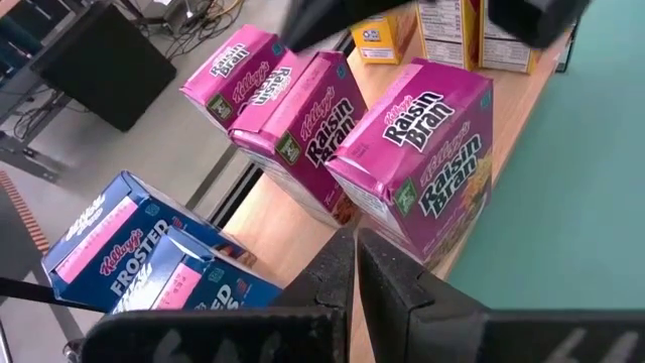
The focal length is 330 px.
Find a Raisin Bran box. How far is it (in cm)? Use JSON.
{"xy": [408, 165], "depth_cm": 13.2}
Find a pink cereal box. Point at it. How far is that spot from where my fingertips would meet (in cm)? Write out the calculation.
Where the fingertips would meet: at (355, 241), depth ≈ 11.0 cm
Pink cereal box: at (220, 87), depth ≈ 21.4 cm
Ahead = object depth - fingertip depth = 21.4 - 11.0 = 10.4 cm
Right of the fingertips ≈ -7.9 cm
Down from the fingertips ≈ -8.3 cm
Distance = sqrt(ahead^2 + right^2 + down^2) = sqrt(10.4^2 + (-7.9)^2 + (-8.3)^2) = 15.5 cm
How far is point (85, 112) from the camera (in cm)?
267.6
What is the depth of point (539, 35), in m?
0.139
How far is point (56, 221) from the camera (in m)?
2.061
